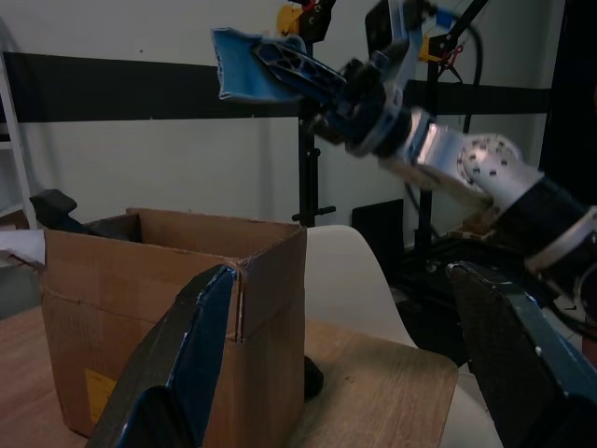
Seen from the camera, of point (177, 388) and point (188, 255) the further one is point (188, 255).
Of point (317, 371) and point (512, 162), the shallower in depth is point (512, 162).
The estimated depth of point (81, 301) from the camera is 312 millimeters.
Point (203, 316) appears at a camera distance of 82 millimeters.
